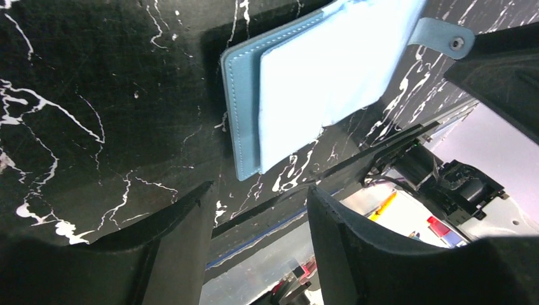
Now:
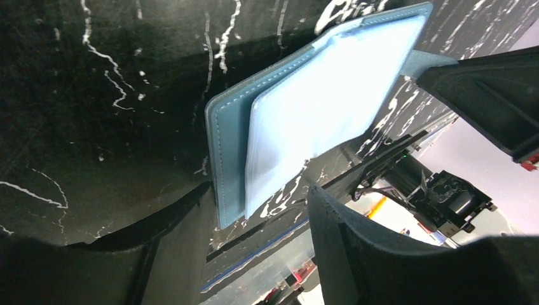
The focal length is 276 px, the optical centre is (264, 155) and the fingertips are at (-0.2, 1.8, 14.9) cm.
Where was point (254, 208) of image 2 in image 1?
[268, 167]
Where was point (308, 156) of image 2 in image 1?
[326, 123]
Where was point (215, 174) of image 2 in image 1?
[231, 123]
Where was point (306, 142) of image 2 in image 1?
[319, 107]
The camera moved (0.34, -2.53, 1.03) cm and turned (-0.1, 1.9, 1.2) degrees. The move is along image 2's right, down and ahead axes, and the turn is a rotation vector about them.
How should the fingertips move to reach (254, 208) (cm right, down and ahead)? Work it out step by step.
In image 1: (268, 167)
Lens distortion: small
Without the rotation = (268, 167) rotated by (0.1, -1.9, -1.2) degrees = (259, 167)
Disparity in y = 167 − 208 = -41 px
Pixels from centre = 167 − 155 = 12 px
Depth = (focal length × move down − pixels from centre × move ahead) ÷ disparity = (276 × (-2.53) − 12 × 1.03) ÷ (-41) = (-698.28 − 12.36) ÷ (-41) = -710.64 ÷ (-41) = 17.3 cm
Right of the camera = (x − centre x) × depth ÷ focal length = (254 − 264) × 17.3 ÷ 276 = -0.6 cm
Down from the camera = (y − centre y) × depth ÷ focal length = (208 − 155) × 17.3 ÷ 276 = 3.3 cm
From the fingertips = (right, down, depth) − fingertips = (-0.6, 3.3, 17.3) − (-0.2, 1.8, 14.9) = (-0.4, 1.5, 2.4) cm
Would the fingertips close on that exact spot? no
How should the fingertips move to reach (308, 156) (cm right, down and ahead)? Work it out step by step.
In image 1: (326, 123)
Lens distortion: small
Without the rotation = (326, 123) rotated by (0.1, -1.9, -1.2) degrees = (316, 122)
Disparity in y = 122 − 156 = -34 px
Pixels from centre = 122 − 155 = -33 px
Depth = (focal length × move down − pixels from centre × move ahead) ÷ disparity = (276 × (-2.53) − (-33) × 1.03) ÷ (-34) = (-698.28 − (-33.99)) ÷ (-34) = -664.29 ÷ (-34) = 19.5 cm
Right of the camera = (x − centre x) × depth ÷ focal length = (308 − 264) × 19.5 ÷ 276 = 3.1 cm
Down from the camera = (y − centre y) × depth ÷ focal length = (156 − 155) × 19.5 ÷ 276 = 0.1 cm
From the fingertips = (right, down, depth) − fingertips = (3.1, 0.1, 19.5) − (-0.2, 1.8, 14.9) = (3.3, -1.7, 4.6) cm
Would the fingertips close on that exact spot? no
